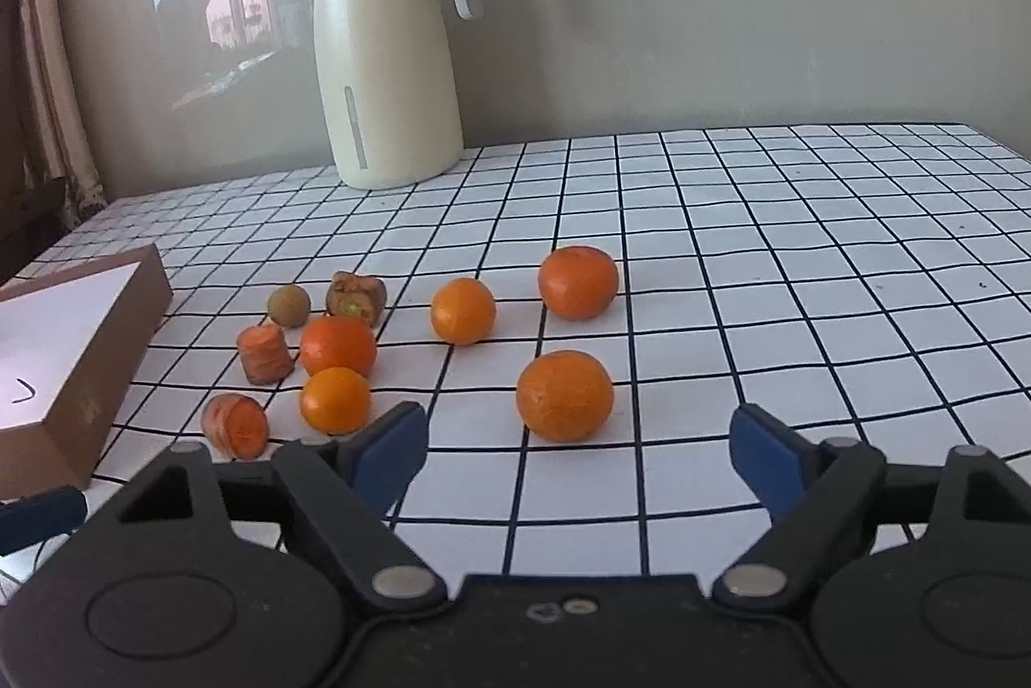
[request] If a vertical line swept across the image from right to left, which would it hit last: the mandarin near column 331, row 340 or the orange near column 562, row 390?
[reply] the mandarin
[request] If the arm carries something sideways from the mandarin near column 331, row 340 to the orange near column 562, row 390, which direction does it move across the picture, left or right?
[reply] right
